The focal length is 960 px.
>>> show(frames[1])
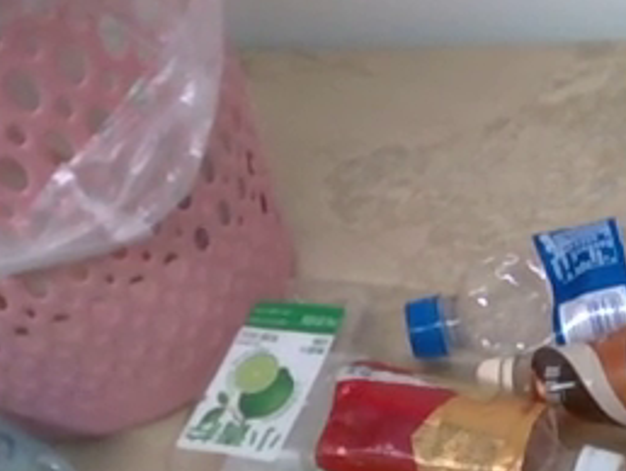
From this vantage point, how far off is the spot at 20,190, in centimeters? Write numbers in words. Thirty-nine centimetres.
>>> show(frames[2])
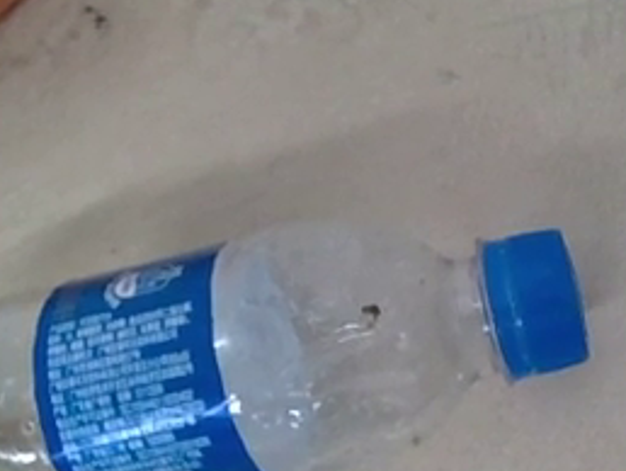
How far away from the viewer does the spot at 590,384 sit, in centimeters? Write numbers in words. Twenty-two centimetres.
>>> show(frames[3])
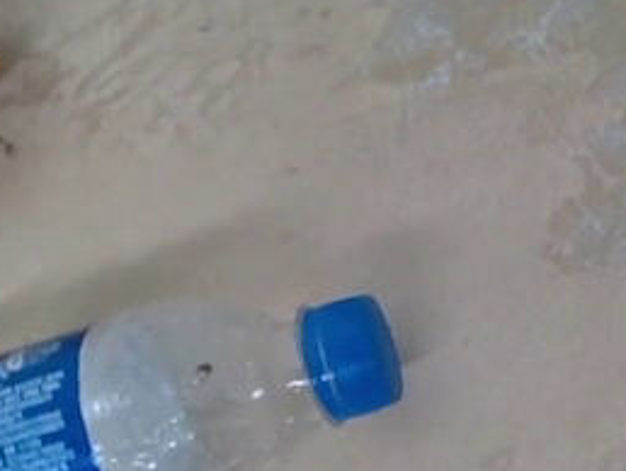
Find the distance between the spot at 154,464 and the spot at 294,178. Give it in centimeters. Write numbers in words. Ten centimetres.
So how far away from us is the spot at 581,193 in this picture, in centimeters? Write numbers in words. Twenty-six centimetres.
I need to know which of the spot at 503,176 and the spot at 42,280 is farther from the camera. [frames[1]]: The spot at 503,176.
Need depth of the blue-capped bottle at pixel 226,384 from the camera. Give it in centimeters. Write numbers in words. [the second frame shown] Nineteen centimetres.
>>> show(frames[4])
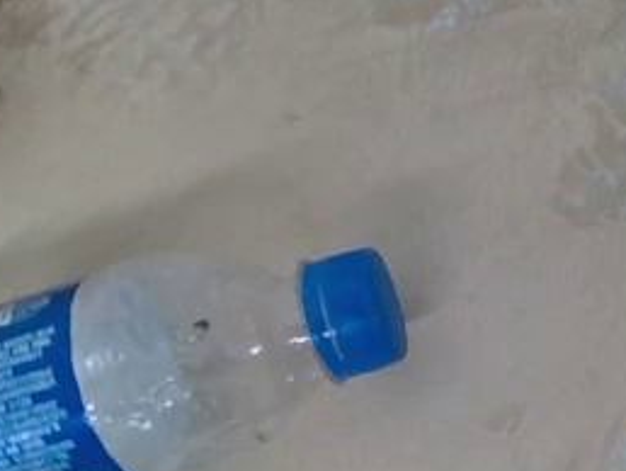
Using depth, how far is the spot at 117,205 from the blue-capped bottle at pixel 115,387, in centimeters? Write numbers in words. Nine centimetres.
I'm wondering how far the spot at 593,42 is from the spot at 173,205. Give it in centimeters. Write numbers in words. Thirteen centimetres.
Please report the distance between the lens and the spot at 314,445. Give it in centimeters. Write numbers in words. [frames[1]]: Forty-two centimetres.
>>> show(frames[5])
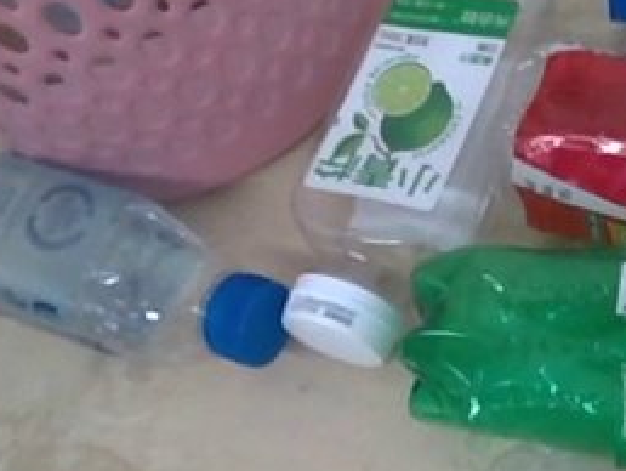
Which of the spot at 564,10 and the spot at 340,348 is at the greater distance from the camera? The spot at 564,10.
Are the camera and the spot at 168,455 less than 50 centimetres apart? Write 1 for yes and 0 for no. 1
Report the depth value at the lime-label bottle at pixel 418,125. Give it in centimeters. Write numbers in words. Thirty-four centimetres.
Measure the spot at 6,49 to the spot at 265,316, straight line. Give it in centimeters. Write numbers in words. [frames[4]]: Sixteen centimetres.
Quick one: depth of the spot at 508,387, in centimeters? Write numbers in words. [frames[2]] Twenty-two centimetres.
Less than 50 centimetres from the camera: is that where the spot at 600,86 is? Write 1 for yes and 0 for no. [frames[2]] 1
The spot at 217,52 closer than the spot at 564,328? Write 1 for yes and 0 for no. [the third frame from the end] 0
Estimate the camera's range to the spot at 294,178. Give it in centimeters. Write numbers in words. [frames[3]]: Thirty centimetres.
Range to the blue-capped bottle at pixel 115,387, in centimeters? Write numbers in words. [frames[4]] Twenty-three centimetres.
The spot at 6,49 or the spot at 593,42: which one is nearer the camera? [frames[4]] The spot at 593,42.
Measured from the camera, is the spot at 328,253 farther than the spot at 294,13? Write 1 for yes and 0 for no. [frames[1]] 0
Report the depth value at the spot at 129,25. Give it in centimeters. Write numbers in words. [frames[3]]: Thirty-four centimetres.
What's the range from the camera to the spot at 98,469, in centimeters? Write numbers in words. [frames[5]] Thirty-seven centimetres.
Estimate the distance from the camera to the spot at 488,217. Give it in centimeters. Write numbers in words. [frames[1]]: Fifty-five centimetres.
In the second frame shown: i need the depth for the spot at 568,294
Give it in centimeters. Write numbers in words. Nineteen centimetres.
